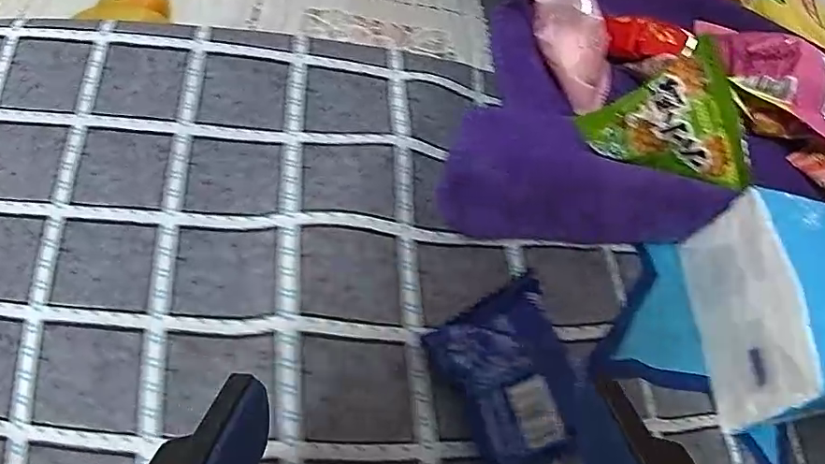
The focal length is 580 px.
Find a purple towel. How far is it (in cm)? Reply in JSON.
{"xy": [517, 176], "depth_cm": 20.1}
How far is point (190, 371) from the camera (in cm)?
16.2
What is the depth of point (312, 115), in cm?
22.5
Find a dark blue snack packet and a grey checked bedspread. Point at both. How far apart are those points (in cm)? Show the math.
Dark blue snack packet: pixel (497, 354), depth ≈ 17.8 cm
Grey checked bedspread: pixel (60, 226), depth ≈ 17.2 cm
Gap across the image ≈ 15.5 cm
Depth gap = 17.8 − 17.2 = 0.6 cm
Total distance = √(gap across the image² + depth gap²) = √(15.5² + 0.6²) = 15.5 cm
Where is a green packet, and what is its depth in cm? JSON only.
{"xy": [678, 125], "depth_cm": 22.8}
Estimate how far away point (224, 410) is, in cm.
10.1
